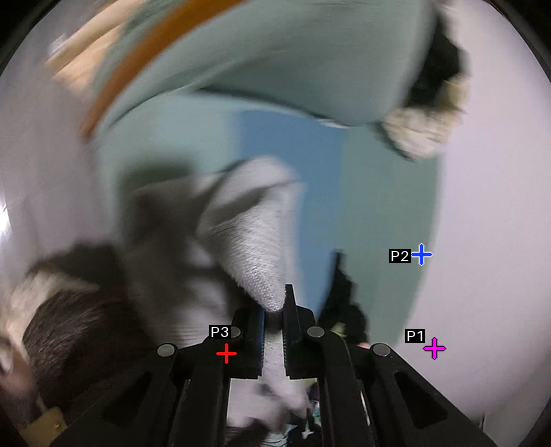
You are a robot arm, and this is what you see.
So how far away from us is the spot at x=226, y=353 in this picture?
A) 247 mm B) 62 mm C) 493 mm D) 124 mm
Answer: B
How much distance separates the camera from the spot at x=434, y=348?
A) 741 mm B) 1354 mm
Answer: A
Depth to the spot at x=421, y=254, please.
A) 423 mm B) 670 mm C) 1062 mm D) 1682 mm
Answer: B
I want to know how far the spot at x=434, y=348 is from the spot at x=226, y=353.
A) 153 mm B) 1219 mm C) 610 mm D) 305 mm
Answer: B
